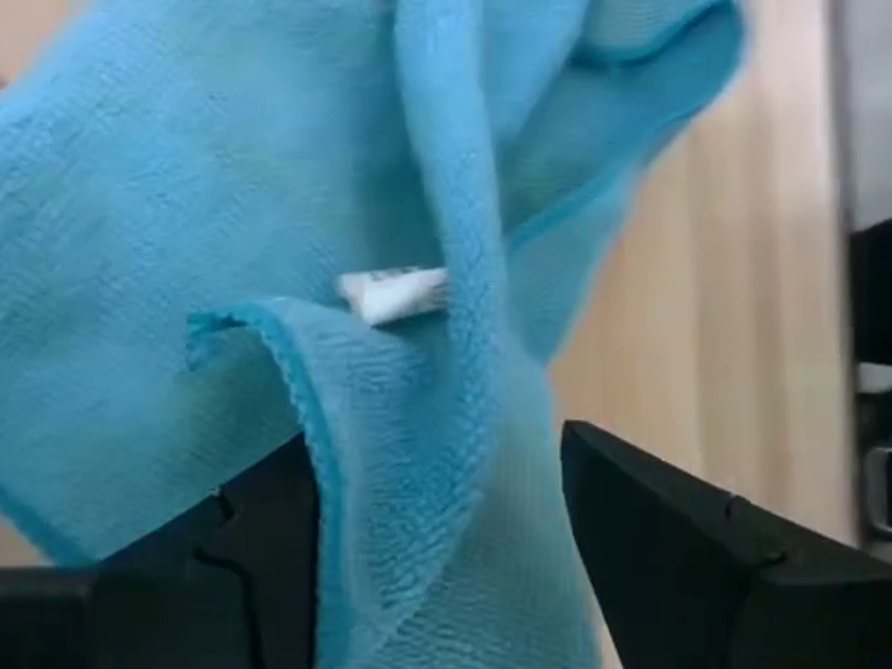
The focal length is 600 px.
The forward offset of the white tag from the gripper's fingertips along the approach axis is 0.5 inches.
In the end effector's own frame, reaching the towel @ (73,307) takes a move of 2.5 inches left, 1.0 inches up and 0.0 inches back.
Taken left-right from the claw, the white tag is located 0.5 inches left.
